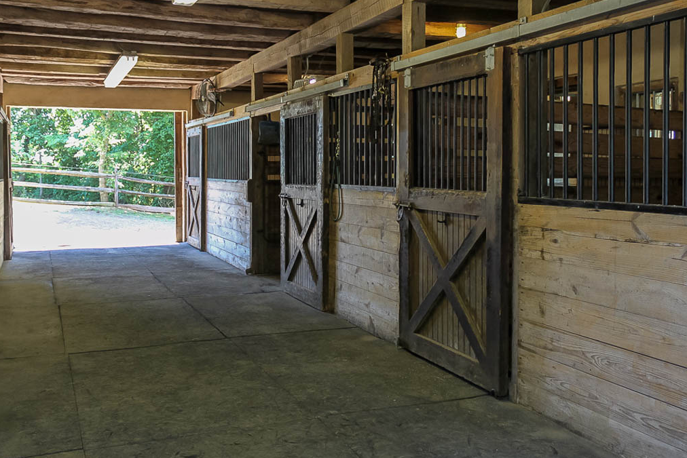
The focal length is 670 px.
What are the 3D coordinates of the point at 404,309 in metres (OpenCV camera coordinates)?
(0.39, 0.50, 4.24)

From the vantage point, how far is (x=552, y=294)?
306 cm

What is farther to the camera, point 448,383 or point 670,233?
point 448,383

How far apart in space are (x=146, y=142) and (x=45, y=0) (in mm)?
16137

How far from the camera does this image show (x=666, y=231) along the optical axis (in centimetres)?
249

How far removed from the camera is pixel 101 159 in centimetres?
1934

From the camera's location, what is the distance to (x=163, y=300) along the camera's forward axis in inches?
229

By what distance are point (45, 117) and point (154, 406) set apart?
823 inches

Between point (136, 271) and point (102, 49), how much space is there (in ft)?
7.86

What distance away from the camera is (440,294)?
12.8ft

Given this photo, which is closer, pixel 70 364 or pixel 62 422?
pixel 62 422

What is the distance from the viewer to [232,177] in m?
8.20

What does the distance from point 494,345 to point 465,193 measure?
83cm

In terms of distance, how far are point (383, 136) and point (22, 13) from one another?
3.26m

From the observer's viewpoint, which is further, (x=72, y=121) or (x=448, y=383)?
(x=72, y=121)

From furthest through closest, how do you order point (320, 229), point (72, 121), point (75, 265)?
point (72, 121)
point (75, 265)
point (320, 229)

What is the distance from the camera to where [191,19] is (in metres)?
5.59

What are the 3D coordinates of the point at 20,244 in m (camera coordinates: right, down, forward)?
(-4.81, 0.23, 9.99)

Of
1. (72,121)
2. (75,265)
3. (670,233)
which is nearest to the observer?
(670,233)

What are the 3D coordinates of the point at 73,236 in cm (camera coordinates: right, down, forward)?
(-442, 12, 1099)

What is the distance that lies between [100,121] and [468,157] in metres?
17.9

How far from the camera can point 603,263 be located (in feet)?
9.13

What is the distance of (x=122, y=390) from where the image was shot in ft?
11.5
